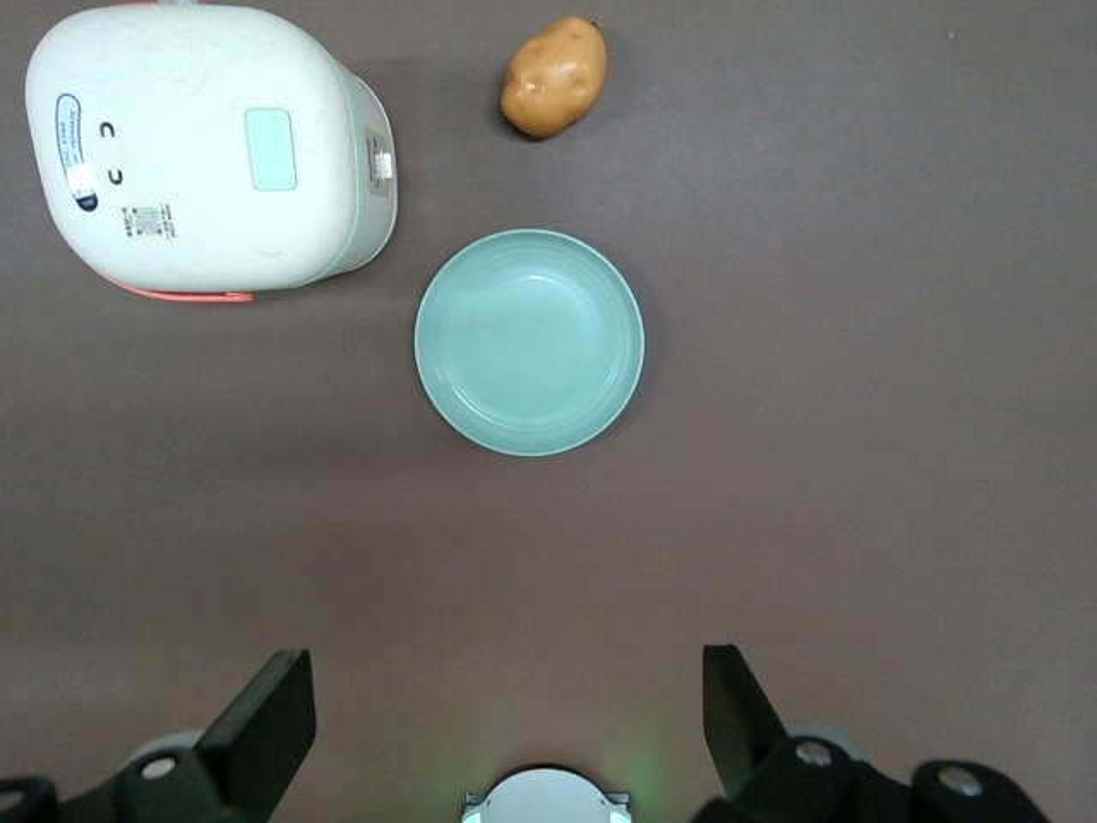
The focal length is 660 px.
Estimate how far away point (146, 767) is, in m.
0.094
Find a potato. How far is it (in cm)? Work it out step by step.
Position in the image: (554, 74)
Edges: (505, 114), (604, 44)
Apparent size = sqrt((604 - 505)^2 + (114 - 44)^2) = 121 px
True size ≈ 9.0 cm
Distance from the camera = focal length * true size / apparent size = 660 * 9.0 / 121 = 49.1 cm
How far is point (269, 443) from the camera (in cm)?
62.0
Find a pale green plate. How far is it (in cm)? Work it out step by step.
Position in the image: (532, 342)
Edges: (413, 343), (645, 343)
Apparent size = 645 - 413 = 232 px
True size ≈ 20.1 cm
Distance from the camera = focal length * true size / apparent size = 660 * 20.1 / 232 = 57.2 cm
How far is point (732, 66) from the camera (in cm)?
53.2
